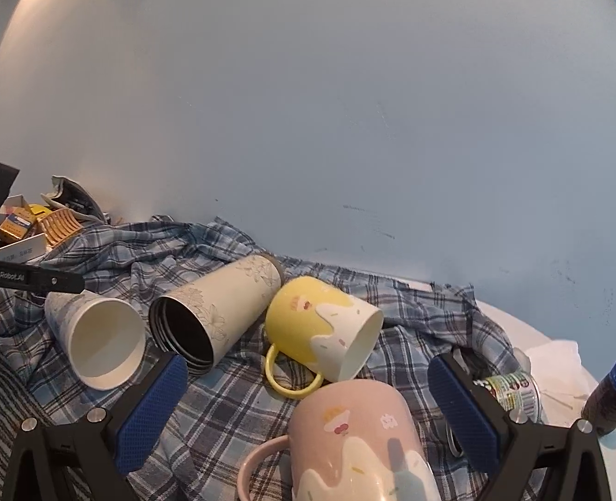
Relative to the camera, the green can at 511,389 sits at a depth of 16 centimetres.
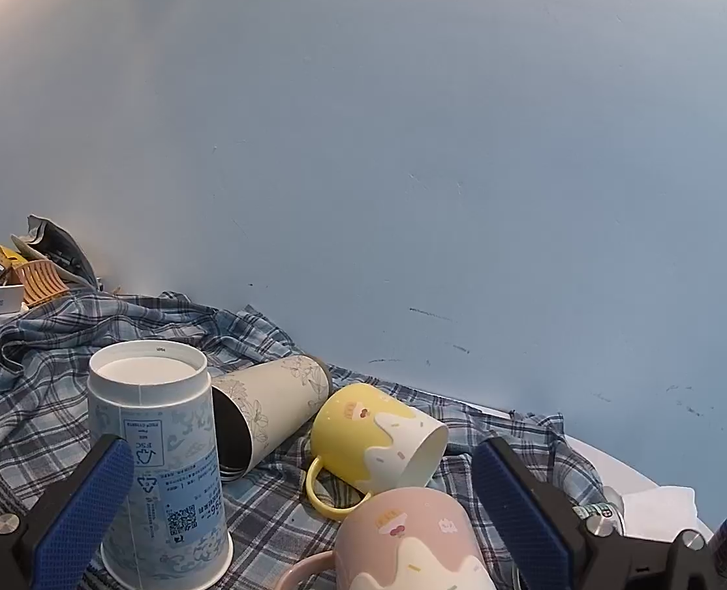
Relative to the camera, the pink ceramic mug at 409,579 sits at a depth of 14 centimetres.
